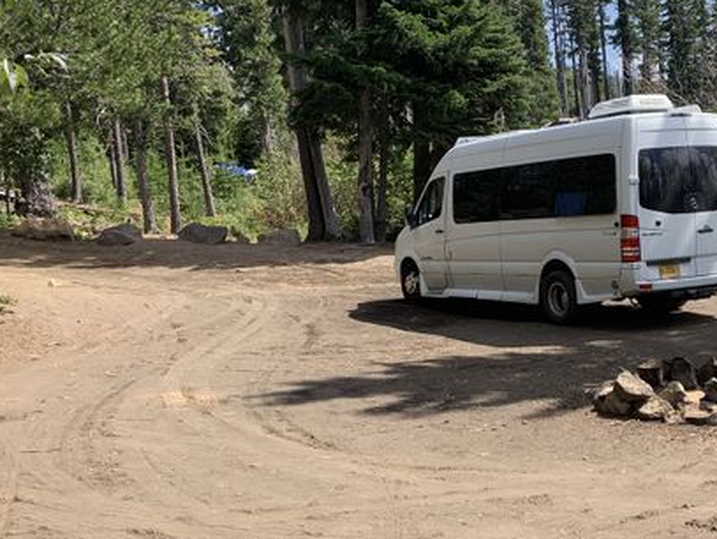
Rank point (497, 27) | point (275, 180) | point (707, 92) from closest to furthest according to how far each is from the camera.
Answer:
1. point (707, 92)
2. point (497, 27)
3. point (275, 180)

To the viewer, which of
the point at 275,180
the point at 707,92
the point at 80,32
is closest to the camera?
the point at 80,32

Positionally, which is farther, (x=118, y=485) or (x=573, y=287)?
(x=573, y=287)

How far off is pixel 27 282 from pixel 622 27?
6129 centimetres

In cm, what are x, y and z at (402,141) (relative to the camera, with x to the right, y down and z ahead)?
(118, -335, 2421)

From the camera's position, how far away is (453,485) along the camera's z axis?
5.93 m

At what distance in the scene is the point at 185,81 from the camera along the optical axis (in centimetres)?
3251

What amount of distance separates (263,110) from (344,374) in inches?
1545

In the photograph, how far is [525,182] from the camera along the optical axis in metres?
12.4

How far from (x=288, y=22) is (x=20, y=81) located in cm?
2271

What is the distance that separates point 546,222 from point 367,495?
694cm

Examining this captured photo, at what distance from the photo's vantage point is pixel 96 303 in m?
15.2

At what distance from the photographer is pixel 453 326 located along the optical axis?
499 inches

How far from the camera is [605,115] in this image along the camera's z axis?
11911 mm

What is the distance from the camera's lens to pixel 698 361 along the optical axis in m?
8.93

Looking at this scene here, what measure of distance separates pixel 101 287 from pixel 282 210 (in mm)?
15977

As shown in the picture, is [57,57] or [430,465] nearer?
[57,57]

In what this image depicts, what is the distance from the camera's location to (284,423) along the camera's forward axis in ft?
25.7

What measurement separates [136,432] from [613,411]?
389 centimetres

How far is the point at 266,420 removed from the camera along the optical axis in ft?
26.3

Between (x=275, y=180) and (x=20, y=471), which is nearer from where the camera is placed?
(x=20, y=471)

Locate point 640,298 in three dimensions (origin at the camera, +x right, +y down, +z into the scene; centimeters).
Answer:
(347, 36, 1109)

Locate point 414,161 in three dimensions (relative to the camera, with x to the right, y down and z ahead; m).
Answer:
(1.63, -3.08, 26.19)
